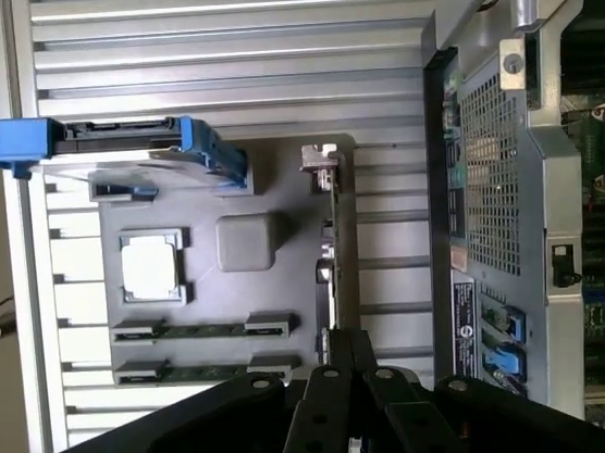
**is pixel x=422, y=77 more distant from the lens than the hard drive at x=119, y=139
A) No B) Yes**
B

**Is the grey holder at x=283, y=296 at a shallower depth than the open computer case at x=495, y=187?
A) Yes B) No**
B

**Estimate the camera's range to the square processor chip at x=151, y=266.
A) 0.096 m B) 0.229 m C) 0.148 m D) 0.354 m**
D

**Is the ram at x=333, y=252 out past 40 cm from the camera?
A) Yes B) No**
B

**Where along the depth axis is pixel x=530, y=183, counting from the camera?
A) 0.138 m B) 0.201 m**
B

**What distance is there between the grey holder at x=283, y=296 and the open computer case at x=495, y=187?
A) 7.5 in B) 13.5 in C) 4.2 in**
A

